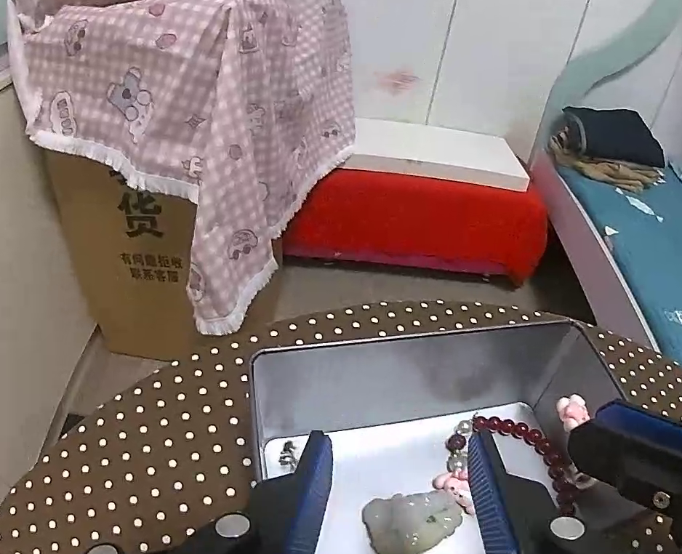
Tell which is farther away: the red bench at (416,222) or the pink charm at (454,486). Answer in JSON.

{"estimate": "red bench"}

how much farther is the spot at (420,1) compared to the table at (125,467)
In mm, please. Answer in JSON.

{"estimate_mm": 988}

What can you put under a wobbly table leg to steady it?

A folded piece of cardboard

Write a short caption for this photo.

A gripper reaches over an open box of small ornaments on a polka-dot tablecloth.

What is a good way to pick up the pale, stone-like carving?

Grip it gently by its sides

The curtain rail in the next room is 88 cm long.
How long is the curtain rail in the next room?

The curtain rail in the next room is 88 cm long.

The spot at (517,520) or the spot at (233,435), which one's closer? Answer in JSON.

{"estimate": "spot at (517,520)"}

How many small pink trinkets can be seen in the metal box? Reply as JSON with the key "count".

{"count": 2}

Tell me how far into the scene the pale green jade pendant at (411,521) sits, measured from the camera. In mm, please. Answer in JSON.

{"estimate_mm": 168}

